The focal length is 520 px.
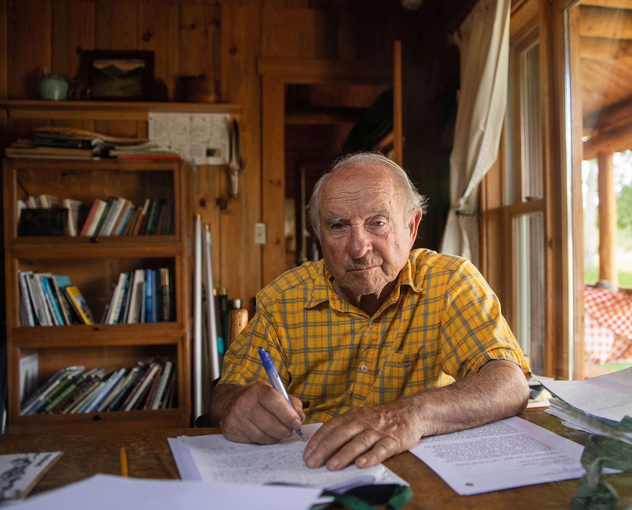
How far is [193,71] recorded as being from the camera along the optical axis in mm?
2963

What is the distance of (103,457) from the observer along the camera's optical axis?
2.42 feet

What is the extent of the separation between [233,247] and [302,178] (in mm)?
3558

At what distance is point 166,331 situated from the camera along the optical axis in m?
2.51

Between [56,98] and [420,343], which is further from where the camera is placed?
[56,98]

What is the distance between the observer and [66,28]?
2908 mm

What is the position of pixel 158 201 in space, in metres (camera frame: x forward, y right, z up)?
(2.58, -0.78, 0.26)

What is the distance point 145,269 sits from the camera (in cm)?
257

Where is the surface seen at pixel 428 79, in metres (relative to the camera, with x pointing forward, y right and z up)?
(3.03, 0.65, 1.02)

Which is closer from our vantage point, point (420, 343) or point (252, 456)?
point (252, 456)

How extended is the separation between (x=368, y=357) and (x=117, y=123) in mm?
2253

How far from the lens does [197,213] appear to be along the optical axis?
294 cm

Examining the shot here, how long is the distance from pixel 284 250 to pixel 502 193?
1.21 metres

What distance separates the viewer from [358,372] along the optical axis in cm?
128

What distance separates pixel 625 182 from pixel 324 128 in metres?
4.37

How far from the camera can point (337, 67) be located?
3.01m

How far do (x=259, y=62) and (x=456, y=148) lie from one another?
1.26m

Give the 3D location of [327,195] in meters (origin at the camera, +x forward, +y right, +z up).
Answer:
(1.30, 0.03, 0.15)

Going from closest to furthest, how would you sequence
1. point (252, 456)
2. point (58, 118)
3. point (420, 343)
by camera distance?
point (252, 456), point (420, 343), point (58, 118)

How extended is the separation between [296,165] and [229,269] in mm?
3755

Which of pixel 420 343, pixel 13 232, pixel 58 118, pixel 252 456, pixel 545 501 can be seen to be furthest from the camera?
pixel 58 118

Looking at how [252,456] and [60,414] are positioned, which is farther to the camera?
[60,414]

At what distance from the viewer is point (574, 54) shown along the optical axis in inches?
77.9
